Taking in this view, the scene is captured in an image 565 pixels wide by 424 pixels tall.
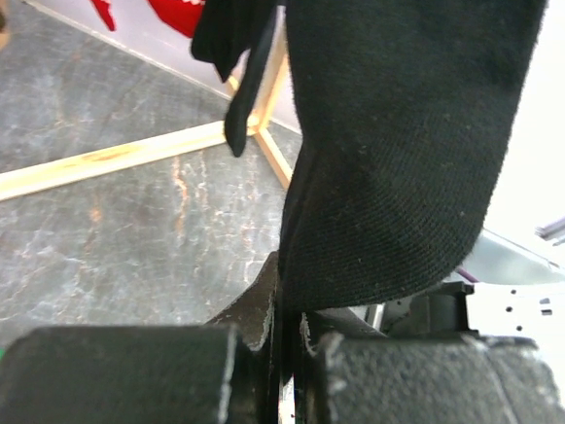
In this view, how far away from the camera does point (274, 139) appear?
0.607 metres

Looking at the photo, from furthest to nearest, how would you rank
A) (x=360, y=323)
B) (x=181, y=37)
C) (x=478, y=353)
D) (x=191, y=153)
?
(x=181, y=37), (x=191, y=153), (x=360, y=323), (x=478, y=353)

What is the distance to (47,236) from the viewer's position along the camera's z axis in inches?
17.58

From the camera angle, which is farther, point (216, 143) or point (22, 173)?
point (216, 143)

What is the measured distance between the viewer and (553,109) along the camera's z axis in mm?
499

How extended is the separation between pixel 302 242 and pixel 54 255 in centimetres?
43.7

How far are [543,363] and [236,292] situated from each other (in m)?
0.461

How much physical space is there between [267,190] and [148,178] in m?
0.165

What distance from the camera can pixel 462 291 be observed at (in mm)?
375

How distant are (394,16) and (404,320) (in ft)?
1.416

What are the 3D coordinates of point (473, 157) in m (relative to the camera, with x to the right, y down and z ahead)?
(0.044, -0.013, 0.087)

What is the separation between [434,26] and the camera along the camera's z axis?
97 millimetres

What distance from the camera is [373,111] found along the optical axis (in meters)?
0.097

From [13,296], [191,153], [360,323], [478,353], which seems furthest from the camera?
[191,153]

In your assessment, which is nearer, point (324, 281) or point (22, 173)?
point (324, 281)

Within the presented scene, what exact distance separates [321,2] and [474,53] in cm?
4.3

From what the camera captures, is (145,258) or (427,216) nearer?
(427,216)

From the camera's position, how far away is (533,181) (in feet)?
1.979

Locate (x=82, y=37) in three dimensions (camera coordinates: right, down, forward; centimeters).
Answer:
(-31.5, -27.4, 60.2)

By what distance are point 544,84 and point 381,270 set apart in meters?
0.534

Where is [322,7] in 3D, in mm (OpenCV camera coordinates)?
(11, -57, 104)

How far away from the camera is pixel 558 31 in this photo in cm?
42.6

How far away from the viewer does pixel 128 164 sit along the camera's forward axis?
50.9cm
